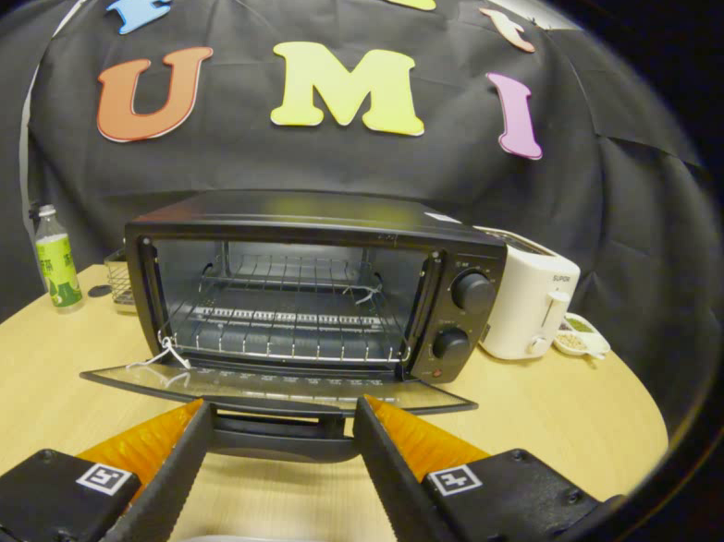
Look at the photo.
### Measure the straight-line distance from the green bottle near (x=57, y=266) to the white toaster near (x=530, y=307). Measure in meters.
0.665 meters

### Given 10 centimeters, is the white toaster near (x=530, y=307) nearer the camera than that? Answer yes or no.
no

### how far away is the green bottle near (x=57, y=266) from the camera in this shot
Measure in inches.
10.9 inches

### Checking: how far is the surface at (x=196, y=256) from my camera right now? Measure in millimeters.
323 millimeters

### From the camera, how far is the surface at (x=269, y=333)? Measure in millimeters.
316 millimeters

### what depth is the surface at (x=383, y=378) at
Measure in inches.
11.5 inches

